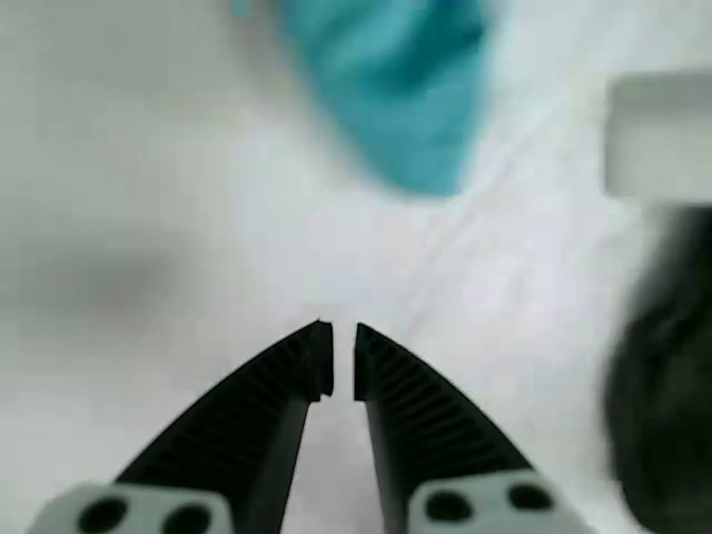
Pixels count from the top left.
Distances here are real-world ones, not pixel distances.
Straight-line distance, the point at column 674, row 415 to the point at column 107, row 185: 24.5 cm.
As far as I can tell, the point at column 669, row 379 is 20.9 cm from the camera.
A straight line from the point at column 59, row 313 to the point at column 669, row 379 would be 25.1 cm long.
From where the picture was taken, the point at column 107, row 185 is about 18.2 cm away.
The point at column 67, row 132 appears at a camera distance of 17.4 cm.
